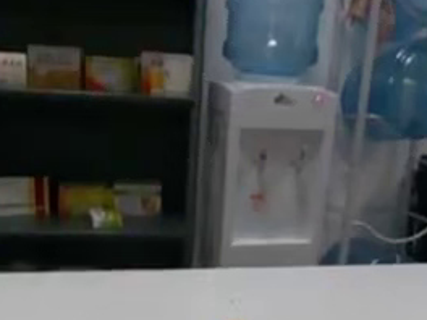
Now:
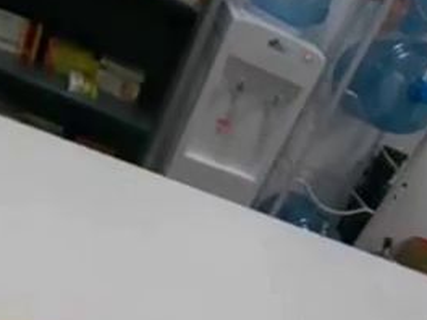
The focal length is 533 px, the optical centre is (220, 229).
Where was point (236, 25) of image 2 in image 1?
[237, 97]
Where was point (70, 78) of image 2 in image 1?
[91, 216]
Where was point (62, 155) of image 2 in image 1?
[153, 292]
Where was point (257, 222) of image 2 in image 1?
[406, 278]
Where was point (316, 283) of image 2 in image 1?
out of view
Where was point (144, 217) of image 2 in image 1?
out of view
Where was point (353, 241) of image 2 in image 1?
out of view
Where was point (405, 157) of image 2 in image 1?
out of view
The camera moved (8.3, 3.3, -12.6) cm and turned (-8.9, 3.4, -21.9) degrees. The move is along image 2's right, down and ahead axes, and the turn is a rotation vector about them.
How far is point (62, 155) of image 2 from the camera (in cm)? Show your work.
In image 1: (153, 292)
Lens distortion: small
Corrected for the turn = (153, 292) rotated by (8.9, -3.4, 21.9) degrees = (118, 175)
Parallax in x = 118 - 62 = 56 px
Pixels from centre = 118 - 220 = -102 px
Depth = (focal length * move right - pixels from centre * move ahead) / parallax = (533 * 8.3 - (-102) * (-12.6)) / 56 = (4423.9 - 1285.2) / 56 = 3138.7 / 56 = 56.0 cm
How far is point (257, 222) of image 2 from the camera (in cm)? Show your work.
In image 1: (406, 278)
Lens distortion: small
Corrected for the turn = (406, 278) rotated by (8.9, -3.4, 21.9) degrees = (355, 255)
Parallax in x = 355 - 257 = 98 px
Pixels from centre = 355 - 220 = 135 px
Depth = (focal length * move right - pixels from centre * move ahead) / parallax = (533 * 8.3 - 135 * (-12.6)) / 98 = (4423.9 - (-1701)) / 98 = 6124.9 / 98 = 62.5 cm
